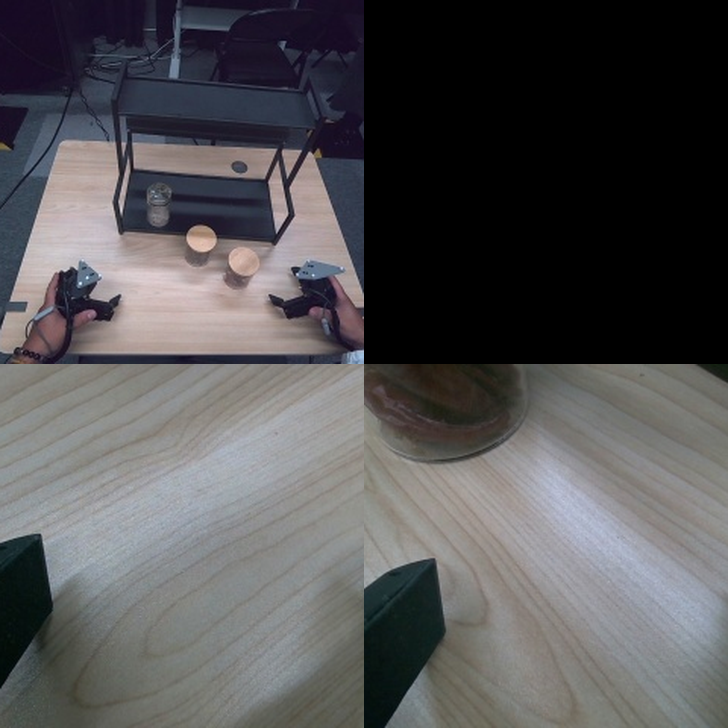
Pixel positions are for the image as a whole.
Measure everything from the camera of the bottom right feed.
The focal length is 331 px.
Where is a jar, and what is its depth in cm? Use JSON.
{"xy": [438, 410], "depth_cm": 10.9}
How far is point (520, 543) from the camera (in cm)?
10.9
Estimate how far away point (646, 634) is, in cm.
9.5
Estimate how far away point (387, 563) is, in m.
0.105
